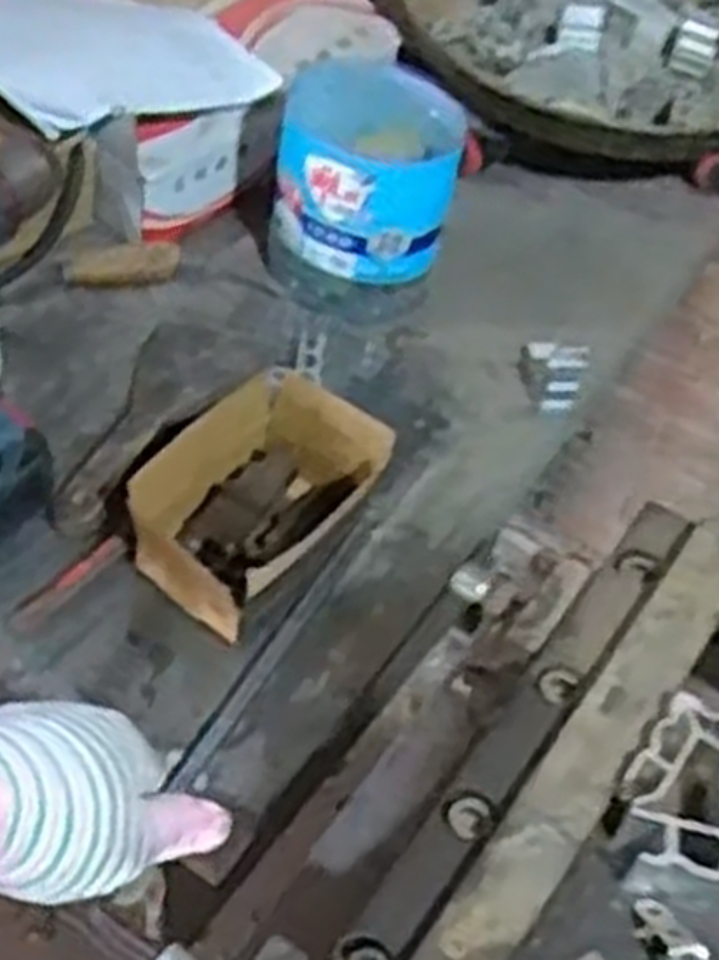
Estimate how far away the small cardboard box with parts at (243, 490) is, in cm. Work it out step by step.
Opposite edges: (332, 392), (157, 587)
Physical size ≈ 15.8 cm
Apparent size = √((332 - 157)² + (587 - 392)²) = 262 px
Focal length ≈ 1400 px
Distance = focal length × physical size / apparent size = 1400 × 15.8 / 262 = 84.4 cm
